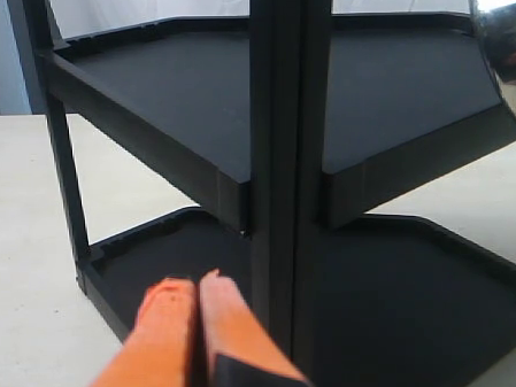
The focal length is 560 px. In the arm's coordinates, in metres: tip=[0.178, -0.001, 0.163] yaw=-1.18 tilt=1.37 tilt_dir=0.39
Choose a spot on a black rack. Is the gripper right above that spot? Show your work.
Black rack: at (286, 144)
Where the gripper would land: below the picture
Error right in the picture ≈ 0.030 m
Error up in the picture ≈ 0.078 m
Picture right, in the arm's axes = (cos(yaw), sin(yaw)) = (cos(-1.18), sin(-1.18)) = (0.381, -0.925)
Picture up, in the arm's axes = (-sin(yaw), cos(yaw)) = (0.925, 0.381)
Move = error right × picture right + error up × picture up = 0.030 × (0.381, -0.925) + 0.078 × (0.925, 0.381) = (0.084, 0.002) m
New position = tip + move = (0.178, -0.001) + (0.084, 0.002) = (0.262, 0.001) m
Distance to move = √(0.084² + 0.002²) = 0.084 m
Lined up (within 0.02 m)? 0.084 ≥ 0.02, so no
